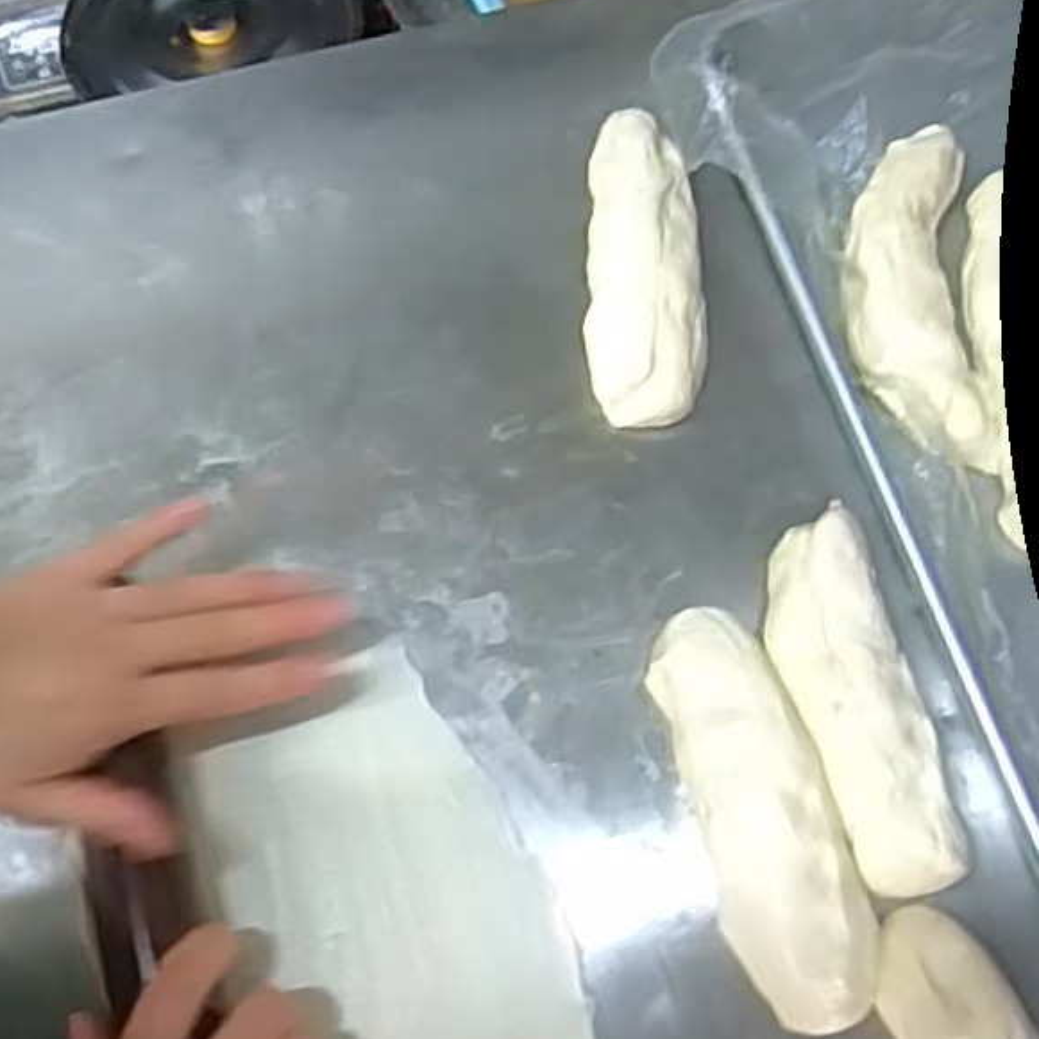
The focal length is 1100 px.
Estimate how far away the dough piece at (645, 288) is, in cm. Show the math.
Edges: (645, 110), (645, 430)
Actual span ≈ 14.9 cm
Span in pixels = 430 - 110 = 320 px
Depth = focal length · actual span / span in pixels = 1100 · 14.9 / 320 = 51.2 cm
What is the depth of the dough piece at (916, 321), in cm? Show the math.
Edges: (932, 125), (967, 468)
Actual span ≈ 15.7 cm
Span in pixels = √((967 - 932)² + (468 - 125)²) = 345 px
Depth = focal length · actual span / span in pixels = 1100 · 15.7 / 345 = 50.1 cm
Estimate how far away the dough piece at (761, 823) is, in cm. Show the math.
Edges: (683, 611), (839, 1032)
Actual span ≈ 17.6 cm
Span in pixels = √((839 - 683)² + (1032 - 611)²) = 449 px
Depth = focal length · actual span / span in pixels = 1100 · 17.6 / 449 = 43.1 cm
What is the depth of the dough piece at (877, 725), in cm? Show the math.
Edges: (787, 530), (925, 898)
Actual span ≈ 16.0 cm
Span in pixels = √((925 - 787)² + (898 - 530)²) = 393 px
Depth = focal length · actual span / span in pixels = 1100 · 16.0 / 393 = 44.8 cm
